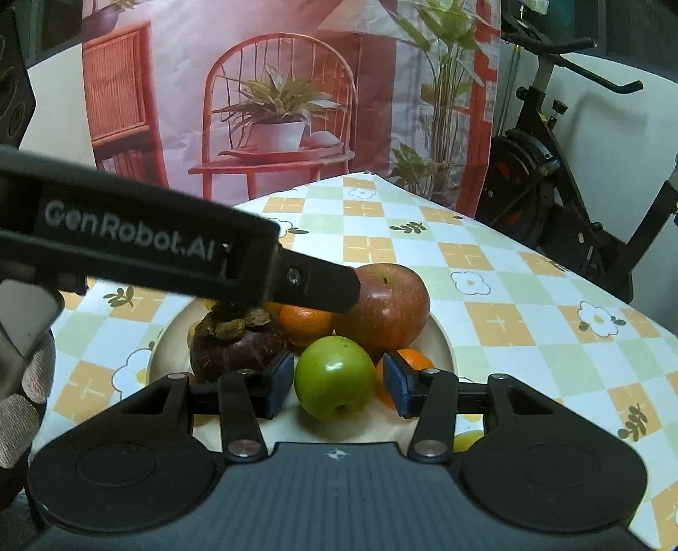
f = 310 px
From the lens, the spot at (191, 304) is about 21.7 centimetres away.
The distance separating the spot at (143, 383) and the spot at (226, 348) is roughly 9.7 centimetres.
As for the spot at (362, 187) and the spot at (327, 101), the farther away is the spot at (327, 101).
